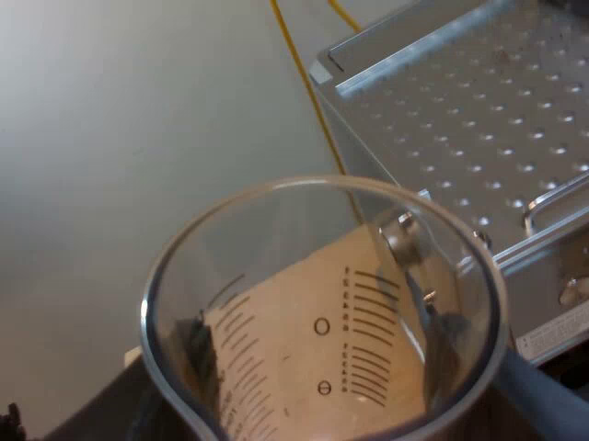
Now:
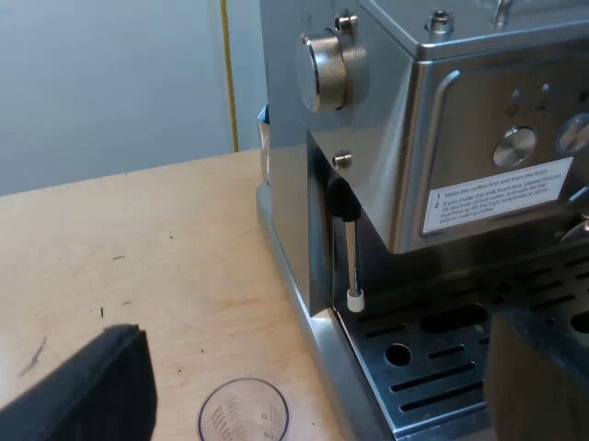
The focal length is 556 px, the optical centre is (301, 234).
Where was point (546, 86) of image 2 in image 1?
[585, 250]
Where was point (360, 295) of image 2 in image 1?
hidden
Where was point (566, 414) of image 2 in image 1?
on the gripper
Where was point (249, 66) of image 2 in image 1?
hidden
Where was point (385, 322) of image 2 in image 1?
hidden
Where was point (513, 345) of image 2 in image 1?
on the gripper
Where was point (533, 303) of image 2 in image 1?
out of view
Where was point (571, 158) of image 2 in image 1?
out of view
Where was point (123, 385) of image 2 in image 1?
on the gripper
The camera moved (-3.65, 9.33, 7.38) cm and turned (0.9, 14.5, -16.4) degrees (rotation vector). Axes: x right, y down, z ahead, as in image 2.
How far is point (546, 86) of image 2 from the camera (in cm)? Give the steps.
In image 1: (585, 250)
Lens distortion: small
Corrected for the turn = (585, 250) rotated by (-0.9, -14.5, 16.4) degrees = (411, 311)
Parallax in y = 311 - 86 = 225 px
Pixels from centre = 311 - 234 = 77 px
Depth = (focal length * move down - pixels from centre * move ahead) / parallax = (556 * 9.33 - 77 * 7.38) / 225 = (5187.48 - 568.26) / 225 = 4619.22 / 225 = 20.5 cm
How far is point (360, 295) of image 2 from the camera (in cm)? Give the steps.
In image 1: hidden, so can't triangulate
Depth ≈ 40.1 cm
